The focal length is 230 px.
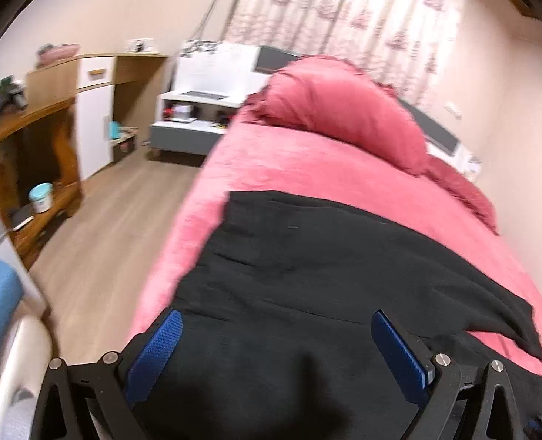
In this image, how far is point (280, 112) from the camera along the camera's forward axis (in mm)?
768

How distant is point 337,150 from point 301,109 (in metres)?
0.216

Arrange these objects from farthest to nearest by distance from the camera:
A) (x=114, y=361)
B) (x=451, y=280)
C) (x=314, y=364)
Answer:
1. (x=451, y=280)
2. (x=314, y=364)
3. (x=114, y=361)

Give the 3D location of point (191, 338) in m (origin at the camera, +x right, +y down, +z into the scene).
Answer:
(-0.058, 0.083, 0.140)

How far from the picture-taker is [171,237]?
26.3 centimetres

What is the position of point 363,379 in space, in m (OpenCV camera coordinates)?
(0.077, 0.130, 0.142)

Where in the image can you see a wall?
[519,114]

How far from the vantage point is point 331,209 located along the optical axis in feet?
0.978

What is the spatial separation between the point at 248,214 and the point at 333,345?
0.166 m

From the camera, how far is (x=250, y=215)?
0.261 meters

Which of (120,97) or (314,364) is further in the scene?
(120,97)

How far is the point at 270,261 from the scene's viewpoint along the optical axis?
22.7cm

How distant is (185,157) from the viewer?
4.948 feet

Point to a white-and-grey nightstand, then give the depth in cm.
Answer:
(192, 121), 136.4 cm

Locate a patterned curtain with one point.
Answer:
[352,17]

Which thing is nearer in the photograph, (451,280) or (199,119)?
(451,280)

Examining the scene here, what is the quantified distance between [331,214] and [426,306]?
17.1cm

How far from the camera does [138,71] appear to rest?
125.6 centimetres

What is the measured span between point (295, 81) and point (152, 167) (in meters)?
1.023

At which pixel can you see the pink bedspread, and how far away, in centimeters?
(296,162), 51.5 centimeters

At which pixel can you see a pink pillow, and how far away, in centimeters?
[337, 102], 77.4 centimeters

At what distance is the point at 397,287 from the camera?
234mm

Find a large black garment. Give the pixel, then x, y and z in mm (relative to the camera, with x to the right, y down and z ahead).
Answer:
(333, 265), at (71, 51, 246)
